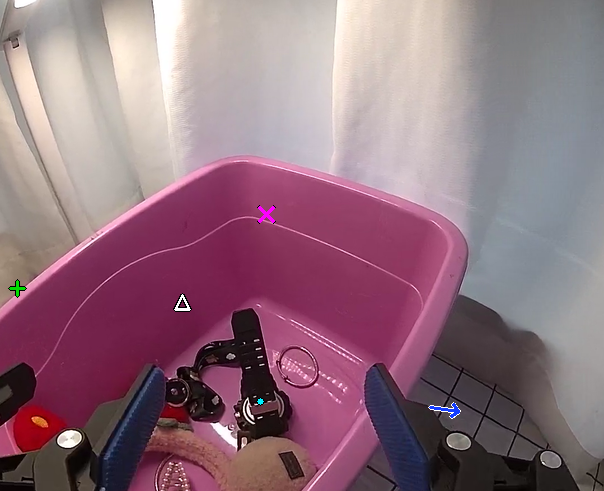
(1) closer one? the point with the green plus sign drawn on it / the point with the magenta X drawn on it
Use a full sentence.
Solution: Comparing the point with the green plus sign drawn on it with the point with the magenta X drawn on it, the nearer to the camera is the point with the magenta X drawn on it.
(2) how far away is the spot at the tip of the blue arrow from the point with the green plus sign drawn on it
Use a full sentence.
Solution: Between the point with the green plus sign drawn on it and the spot at the tip of the blue arrow, the distance is 69.2 centimetres.
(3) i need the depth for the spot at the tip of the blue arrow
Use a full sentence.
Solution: Seen from the camera, the spot at the tip of the blue arrow lies at a depth of 30.9 centimetres.
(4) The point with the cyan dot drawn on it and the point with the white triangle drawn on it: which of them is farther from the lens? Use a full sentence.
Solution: Comparing the point with the cyan dot drawn on it with the point with the white triangle drawn on it, the object at greater depth is the point with the white triangle drawn on it.
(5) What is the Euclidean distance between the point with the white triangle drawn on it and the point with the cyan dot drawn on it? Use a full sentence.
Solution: The point with the white triangle drawn on it and the point with the cyan dot drawn on it sit about 13.7 centimetres from each other.
